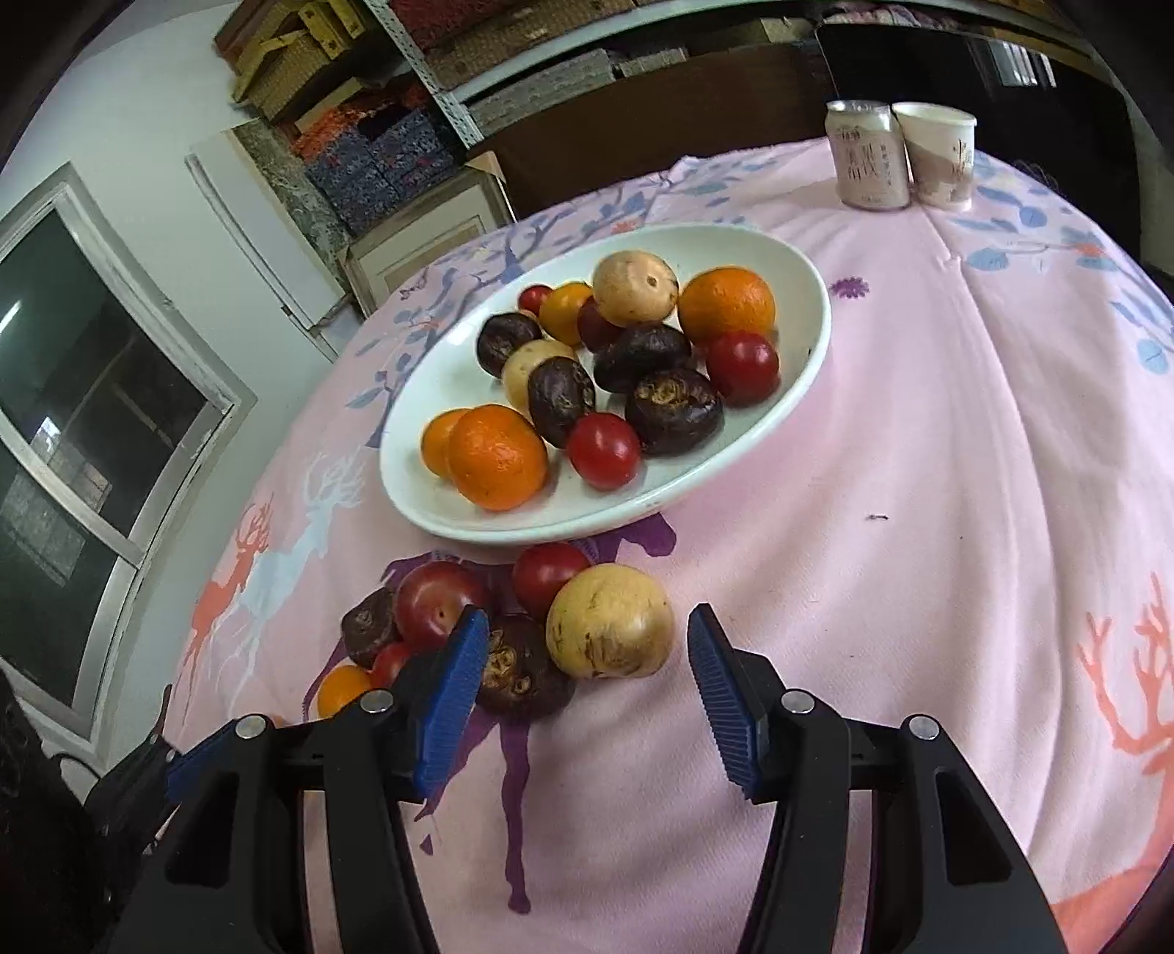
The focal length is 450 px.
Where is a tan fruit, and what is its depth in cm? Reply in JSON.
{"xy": [608, 631], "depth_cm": 12.5}
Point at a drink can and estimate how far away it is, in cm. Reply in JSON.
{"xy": [863, 164], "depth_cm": 22.4}
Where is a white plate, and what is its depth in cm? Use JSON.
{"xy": [806, 345], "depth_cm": 16.0}
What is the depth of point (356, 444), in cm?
34.6
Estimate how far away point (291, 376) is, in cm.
115.0
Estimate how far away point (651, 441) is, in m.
0.177
